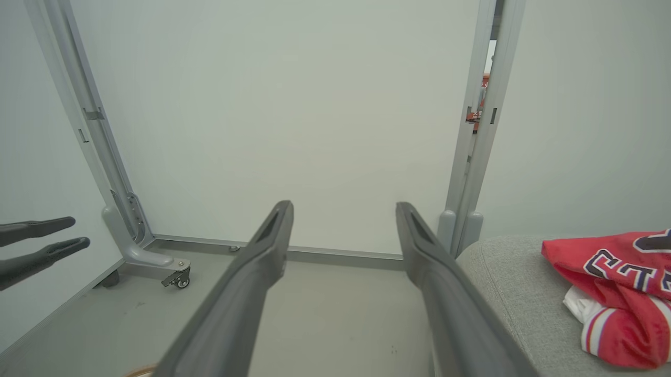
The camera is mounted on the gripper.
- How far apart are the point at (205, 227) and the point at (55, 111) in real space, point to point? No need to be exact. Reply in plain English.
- Around 0.45 m.
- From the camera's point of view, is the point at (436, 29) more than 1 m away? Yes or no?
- no
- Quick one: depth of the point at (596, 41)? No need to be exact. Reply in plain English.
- Somewhere near 0.46 m.
